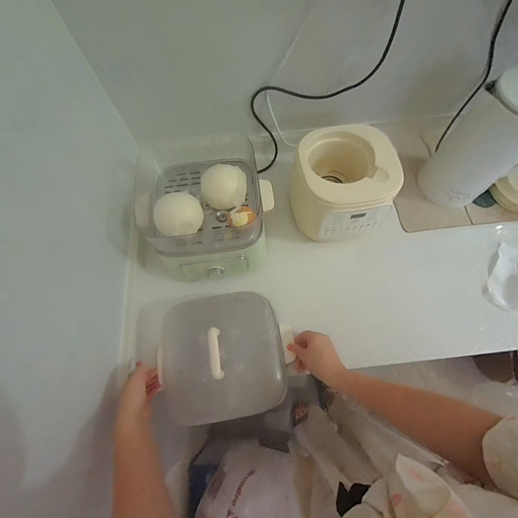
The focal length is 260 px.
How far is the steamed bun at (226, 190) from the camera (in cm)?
51.5
